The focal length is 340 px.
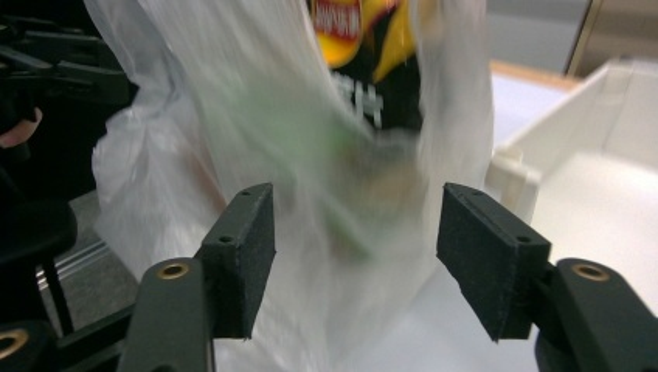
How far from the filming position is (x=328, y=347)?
20.0 cm

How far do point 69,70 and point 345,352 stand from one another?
0.256 metres

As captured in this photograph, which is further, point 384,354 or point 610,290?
point 384,354

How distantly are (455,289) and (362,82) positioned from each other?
0.152 m

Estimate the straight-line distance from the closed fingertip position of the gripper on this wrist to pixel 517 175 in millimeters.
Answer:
130

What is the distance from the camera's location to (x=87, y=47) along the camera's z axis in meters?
0.280

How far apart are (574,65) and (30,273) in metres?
1.633

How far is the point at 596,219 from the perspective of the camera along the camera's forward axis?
0.258 meters

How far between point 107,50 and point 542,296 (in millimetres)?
349

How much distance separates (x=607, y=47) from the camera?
118.5 centimetres

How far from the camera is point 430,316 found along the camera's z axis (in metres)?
0.214

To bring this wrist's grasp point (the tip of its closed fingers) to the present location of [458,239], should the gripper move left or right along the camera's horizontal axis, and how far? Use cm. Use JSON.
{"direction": "right", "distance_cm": 2.7}

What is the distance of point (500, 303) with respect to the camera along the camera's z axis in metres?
0.073

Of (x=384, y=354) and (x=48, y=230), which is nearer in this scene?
(x=384, y=354)

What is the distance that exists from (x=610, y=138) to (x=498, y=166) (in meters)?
0.188

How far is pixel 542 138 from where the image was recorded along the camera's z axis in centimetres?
24.7

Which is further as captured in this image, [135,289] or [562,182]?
[135,289]

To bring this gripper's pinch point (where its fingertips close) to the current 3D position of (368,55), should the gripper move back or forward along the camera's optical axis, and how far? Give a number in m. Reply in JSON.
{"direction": "forward", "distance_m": 0.049}

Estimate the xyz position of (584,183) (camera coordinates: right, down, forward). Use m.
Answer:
(0.220, -0.002, 0.288)

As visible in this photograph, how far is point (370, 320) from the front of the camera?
0.208 metres

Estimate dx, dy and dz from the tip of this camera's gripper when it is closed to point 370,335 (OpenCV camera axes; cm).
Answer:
(1.7, 8.6, 9.4)

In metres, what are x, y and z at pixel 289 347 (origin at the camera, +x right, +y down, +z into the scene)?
(-0.023, 0.096, 0.199)

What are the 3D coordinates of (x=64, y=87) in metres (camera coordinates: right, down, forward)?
(-0.180, -0.067, 0.228)

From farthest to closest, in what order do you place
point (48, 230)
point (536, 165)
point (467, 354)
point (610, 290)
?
point (48, 230) > point (536, 165) > point (467, 354) > point (610, 290)

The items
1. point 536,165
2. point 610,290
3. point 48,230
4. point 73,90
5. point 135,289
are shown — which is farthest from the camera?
point 135,289

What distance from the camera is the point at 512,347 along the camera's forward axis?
7.68 inches

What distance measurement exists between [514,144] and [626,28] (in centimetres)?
135.8
